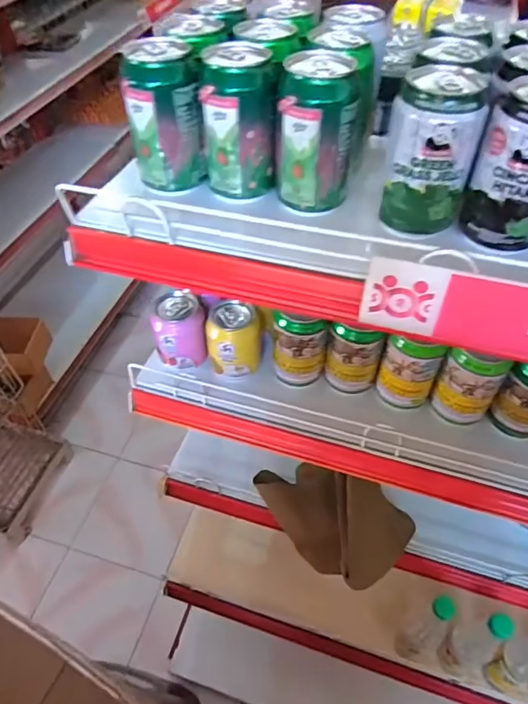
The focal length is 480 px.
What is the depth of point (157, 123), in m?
0.395
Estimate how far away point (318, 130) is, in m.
0.371
